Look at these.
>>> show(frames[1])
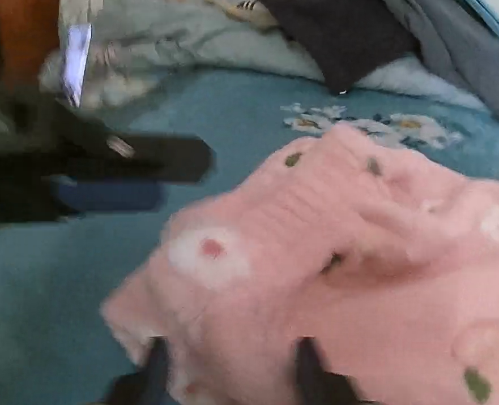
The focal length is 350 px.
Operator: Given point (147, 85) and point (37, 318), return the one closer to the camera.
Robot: point (37, 318)
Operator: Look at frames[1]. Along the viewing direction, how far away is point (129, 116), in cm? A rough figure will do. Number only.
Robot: 50
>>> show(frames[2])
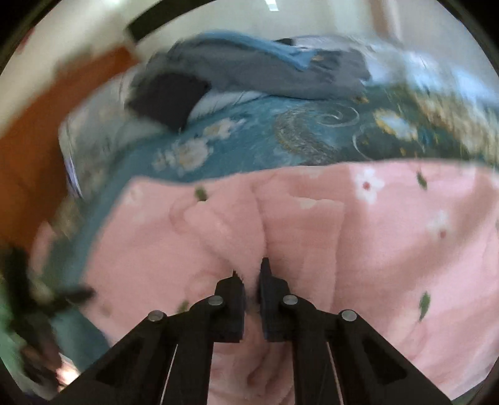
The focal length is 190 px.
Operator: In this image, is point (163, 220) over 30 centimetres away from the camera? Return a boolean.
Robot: false
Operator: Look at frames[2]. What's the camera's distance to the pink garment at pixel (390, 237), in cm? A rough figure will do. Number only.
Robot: 11
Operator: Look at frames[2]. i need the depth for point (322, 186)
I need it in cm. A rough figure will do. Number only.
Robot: 15
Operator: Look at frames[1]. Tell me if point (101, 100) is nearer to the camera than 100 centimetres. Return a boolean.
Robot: true
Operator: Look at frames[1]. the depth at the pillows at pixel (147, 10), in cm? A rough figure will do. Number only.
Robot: 62
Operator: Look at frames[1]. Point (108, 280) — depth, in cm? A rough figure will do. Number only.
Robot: 25
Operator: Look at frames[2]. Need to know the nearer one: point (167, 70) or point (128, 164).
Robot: point (167, 70)
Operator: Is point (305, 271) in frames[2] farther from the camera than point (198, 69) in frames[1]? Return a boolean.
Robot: false
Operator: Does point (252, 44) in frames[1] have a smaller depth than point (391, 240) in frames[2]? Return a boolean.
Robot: false
